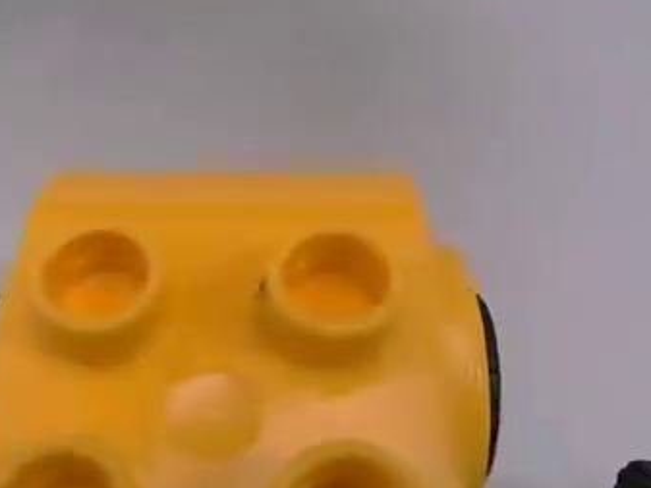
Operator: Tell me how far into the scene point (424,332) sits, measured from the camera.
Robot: 7.3 cm.
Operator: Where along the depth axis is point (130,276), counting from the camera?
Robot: 7.6 cm.
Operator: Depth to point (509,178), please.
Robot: 14.2 cm.
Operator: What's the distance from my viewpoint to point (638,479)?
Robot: 9.3 cm.
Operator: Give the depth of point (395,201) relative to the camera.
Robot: 8.1 cm.
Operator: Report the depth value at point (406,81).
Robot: 15.5 cm.
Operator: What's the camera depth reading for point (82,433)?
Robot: 6.6 cm.
